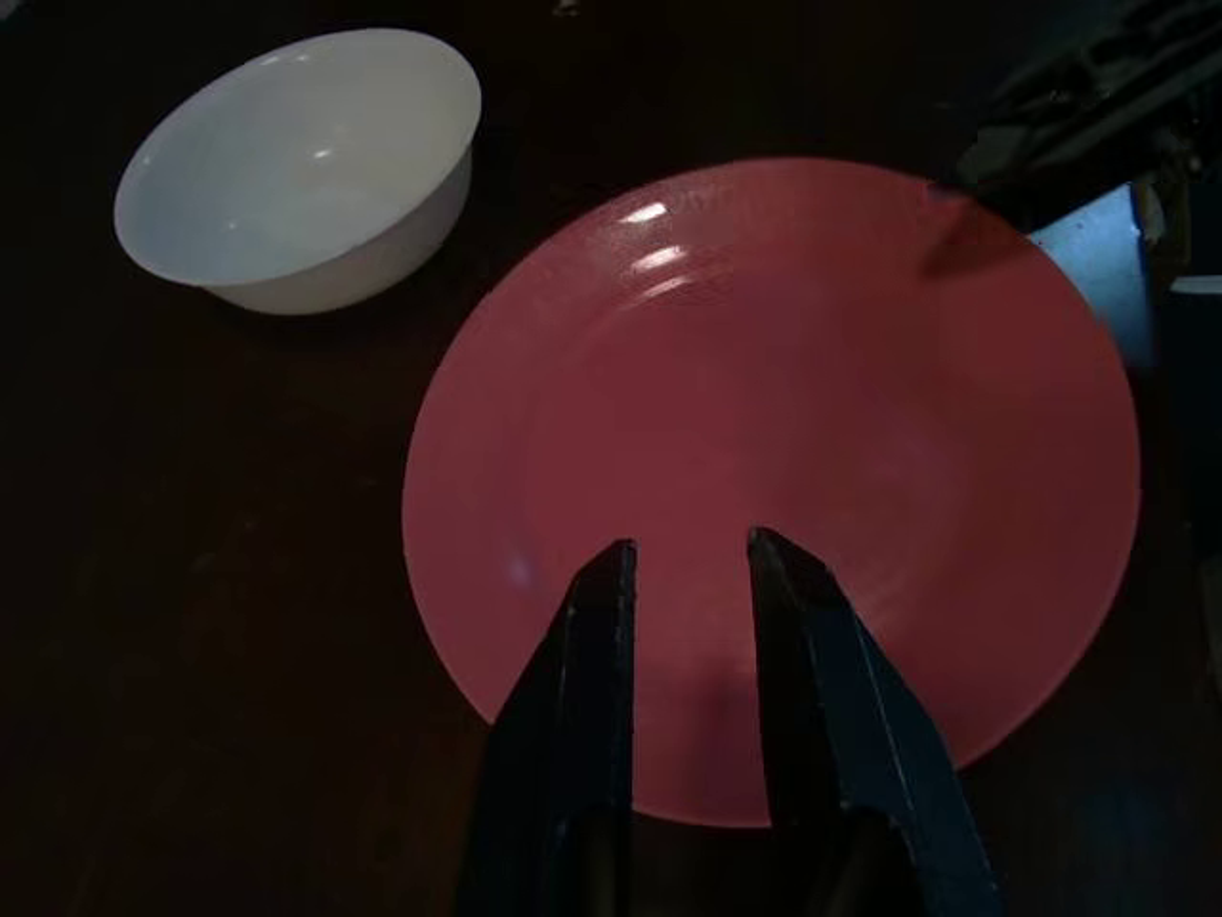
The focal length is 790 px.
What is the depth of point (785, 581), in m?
0.09
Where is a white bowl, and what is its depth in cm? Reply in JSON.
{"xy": [308, 180], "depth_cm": 36.7}
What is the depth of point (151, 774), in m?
0.25
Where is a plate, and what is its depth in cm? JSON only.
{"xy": [821, 352], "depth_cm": 25.9}
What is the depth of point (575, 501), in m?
0.23
